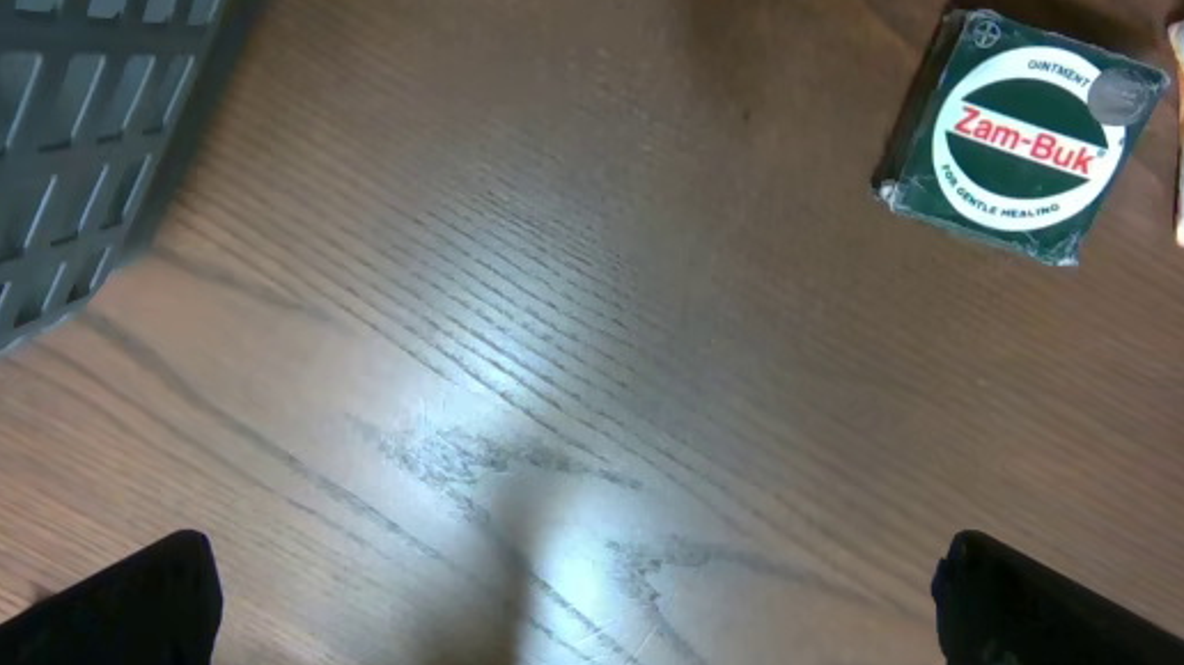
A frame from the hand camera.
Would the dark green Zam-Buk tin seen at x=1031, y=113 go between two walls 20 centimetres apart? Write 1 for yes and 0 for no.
1
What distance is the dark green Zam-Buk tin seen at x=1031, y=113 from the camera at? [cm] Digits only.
22.6
